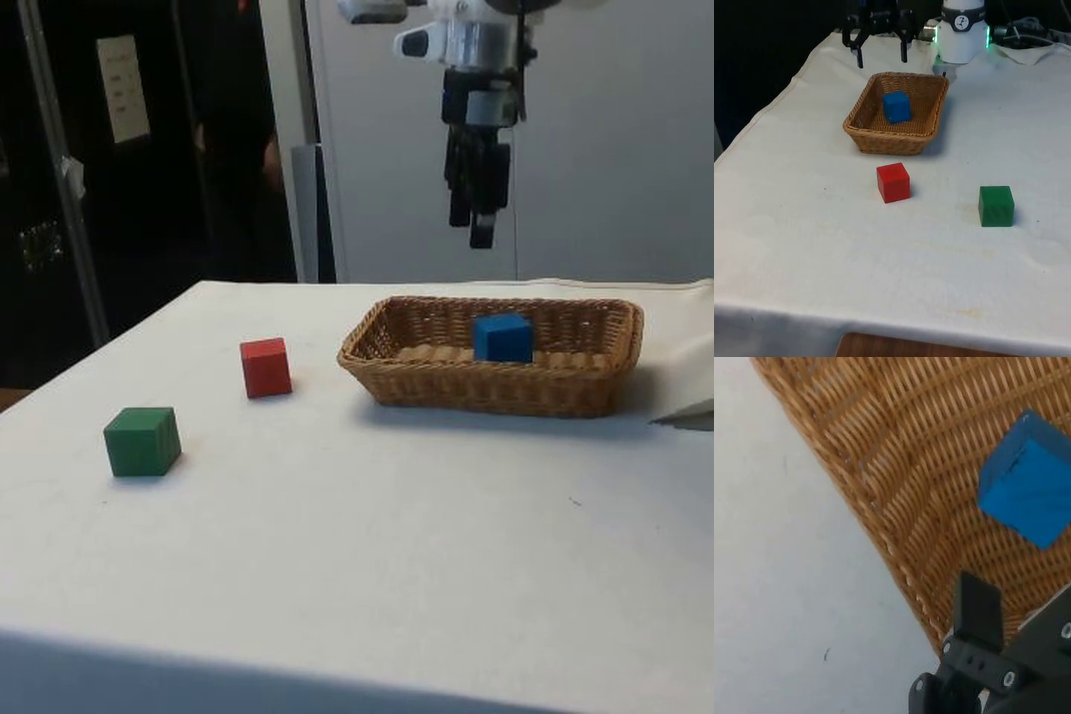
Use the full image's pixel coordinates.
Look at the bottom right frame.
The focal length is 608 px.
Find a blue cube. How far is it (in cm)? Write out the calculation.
Location: (1037, 476)
Edge pixels: (1005, 526), (1069, 438)
Size in the image = sqrt((1069 - 1005)^2 + (526 - 438)^2) = 109 px
Actual size: about 6.4 cm
Distance = focal length * actual size / size in the image = 608 * 6.4 / 109 = 35.7 cm
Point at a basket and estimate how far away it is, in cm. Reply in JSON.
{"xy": [903, 472], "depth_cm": 38.7}
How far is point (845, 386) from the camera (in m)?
0.353
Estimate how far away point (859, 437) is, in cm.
35.8
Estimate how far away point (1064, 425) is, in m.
0.374
